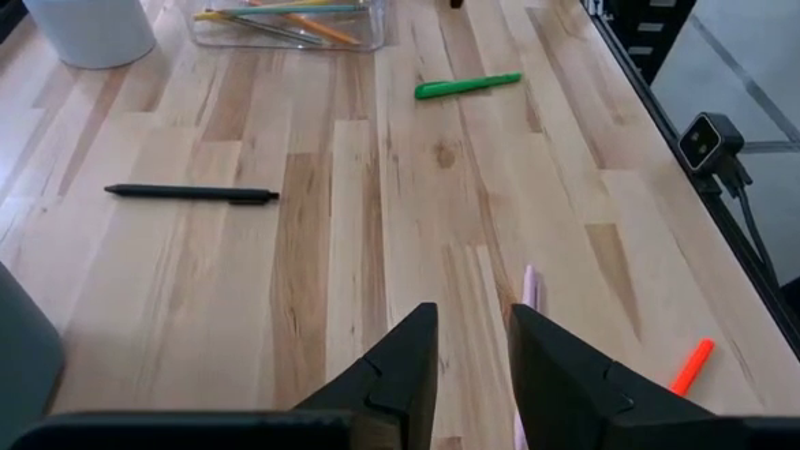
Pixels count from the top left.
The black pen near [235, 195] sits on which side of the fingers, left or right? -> Left.
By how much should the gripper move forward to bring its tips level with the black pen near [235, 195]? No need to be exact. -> About 11 inches.
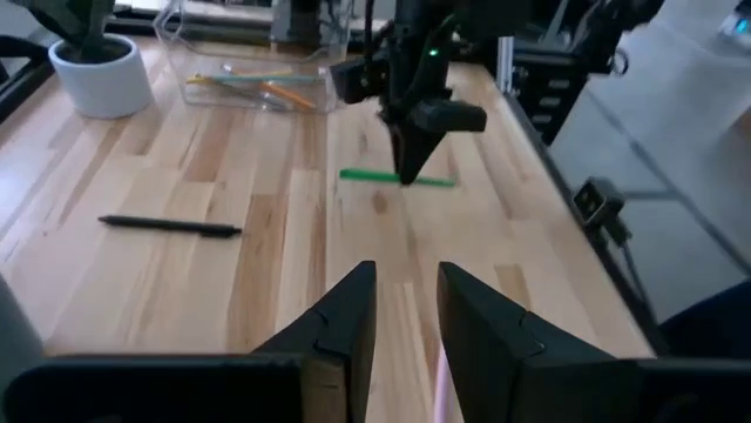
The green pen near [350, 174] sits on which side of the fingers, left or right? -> Left.
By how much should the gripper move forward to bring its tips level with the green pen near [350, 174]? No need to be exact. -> About 15 inches.
